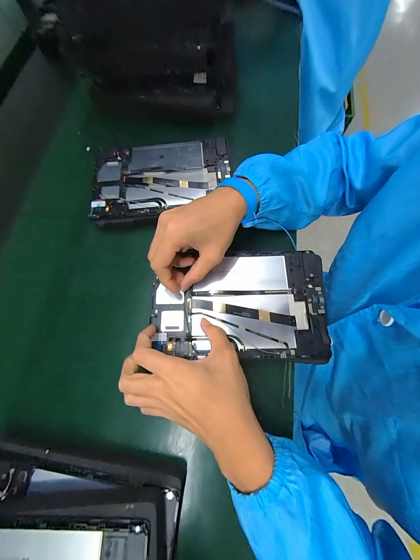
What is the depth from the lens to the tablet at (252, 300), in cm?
28.4
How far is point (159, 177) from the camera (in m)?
0.34
